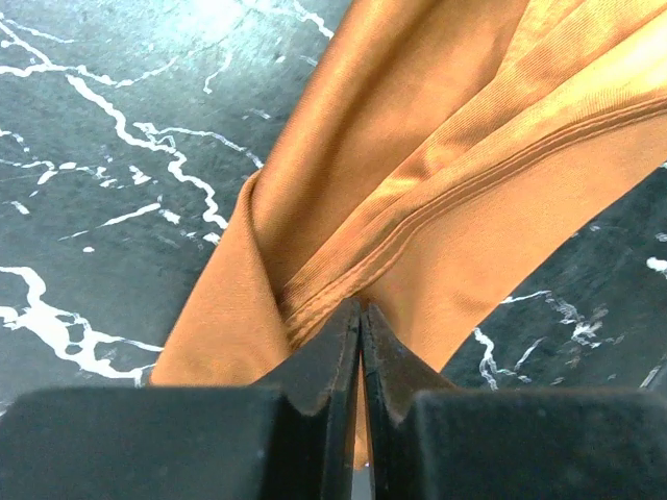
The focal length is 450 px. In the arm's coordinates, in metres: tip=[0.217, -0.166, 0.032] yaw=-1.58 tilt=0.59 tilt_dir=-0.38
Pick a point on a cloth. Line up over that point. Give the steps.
Cloth: at (492, 111)
Going straight down, the gripper lands at: (346, 284)
Offset right in the image ≈ 0.044 m
Offset up in the image ≈ 0.062 m
Image right, in the arm's axes = (cos(yaw), sin(yaw)) = (cos(-1.58), sin(-1.58)) = (-0.009, -1.000)
Image up, in the arm's axes = (-sin(yaw), cos(yaw)) = (1.000, -0.009)
Move = offset right * image right + offset up * image up = 0.044 * (-0.009, -1.000) + 0.062 * (1.000, -0.009) = (0.062, -0.045) m
New position = tip + move = (0.217, -0.166) + (0.062, -0.045) = (0.279, -0.211) m
Length of the move = sqrt(0.062^2 + (-0.045)^2) = 0.077 m
Lined up already (within 0.02 m)? 0.077 >= 0.02, so no
